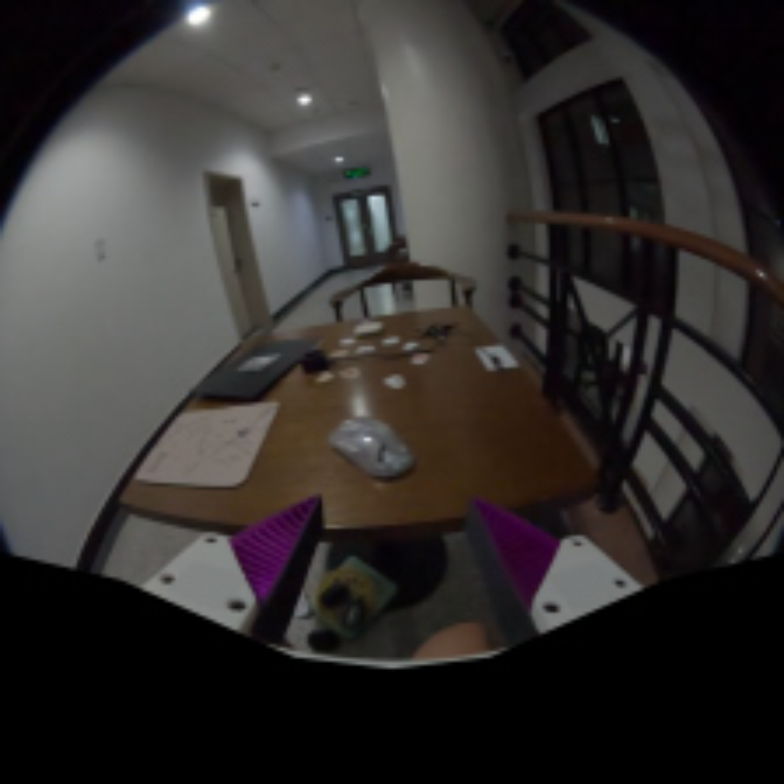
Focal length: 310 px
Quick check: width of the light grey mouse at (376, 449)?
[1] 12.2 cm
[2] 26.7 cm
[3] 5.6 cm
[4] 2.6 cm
[3] 5.6 cm
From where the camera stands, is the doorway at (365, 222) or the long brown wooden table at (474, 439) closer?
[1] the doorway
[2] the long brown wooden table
[2] the long brown wooden table
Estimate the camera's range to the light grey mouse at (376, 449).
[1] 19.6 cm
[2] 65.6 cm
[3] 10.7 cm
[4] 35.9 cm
[4] 35.9 cm
